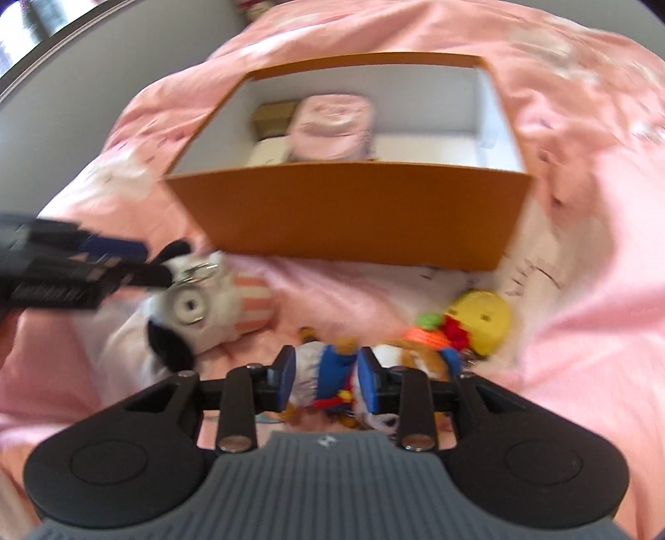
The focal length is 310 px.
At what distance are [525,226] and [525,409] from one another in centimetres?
25.9

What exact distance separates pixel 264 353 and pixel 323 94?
315 millimetres

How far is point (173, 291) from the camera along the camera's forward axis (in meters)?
0.208

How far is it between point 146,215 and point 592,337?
469mm

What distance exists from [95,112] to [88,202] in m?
1.152

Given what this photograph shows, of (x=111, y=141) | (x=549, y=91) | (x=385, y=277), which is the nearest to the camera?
(x=385, y=277)

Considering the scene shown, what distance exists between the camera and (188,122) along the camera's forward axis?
442mm

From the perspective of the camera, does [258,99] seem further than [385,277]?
Yes

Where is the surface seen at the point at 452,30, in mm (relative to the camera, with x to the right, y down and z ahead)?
(205, -409, 356)

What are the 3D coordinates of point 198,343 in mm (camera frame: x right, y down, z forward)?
(-99, 49, 219)

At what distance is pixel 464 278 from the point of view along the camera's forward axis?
0.266 metres

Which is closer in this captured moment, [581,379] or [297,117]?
[581,379]

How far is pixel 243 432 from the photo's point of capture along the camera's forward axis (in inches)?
2.37

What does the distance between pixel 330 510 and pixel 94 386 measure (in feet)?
0.861

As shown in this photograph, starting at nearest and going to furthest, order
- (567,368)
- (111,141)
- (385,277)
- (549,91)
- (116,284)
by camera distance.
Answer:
1. (116,284)
2. (567,368)
3. (385,277)
4. (549,91)
5. (111,141)

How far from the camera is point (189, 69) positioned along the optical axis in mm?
473

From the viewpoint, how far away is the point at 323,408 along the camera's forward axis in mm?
210

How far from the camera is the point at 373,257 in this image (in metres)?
0.275

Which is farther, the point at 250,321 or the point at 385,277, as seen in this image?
the point at 385,277

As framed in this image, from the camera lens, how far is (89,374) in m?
0.200

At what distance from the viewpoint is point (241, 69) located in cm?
43.9

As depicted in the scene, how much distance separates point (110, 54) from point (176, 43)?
415 mm

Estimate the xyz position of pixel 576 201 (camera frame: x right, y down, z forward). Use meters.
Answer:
(0.239, -0.075, 0.221)
